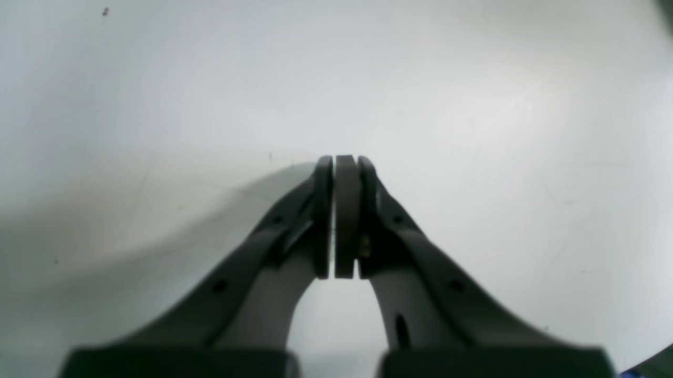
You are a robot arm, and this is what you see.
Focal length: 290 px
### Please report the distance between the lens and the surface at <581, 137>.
Roughly 12.1cm from the viewpoint.

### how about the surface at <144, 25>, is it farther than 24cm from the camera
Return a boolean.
False

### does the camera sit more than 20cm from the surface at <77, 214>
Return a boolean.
False

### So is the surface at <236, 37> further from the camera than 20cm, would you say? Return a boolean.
False

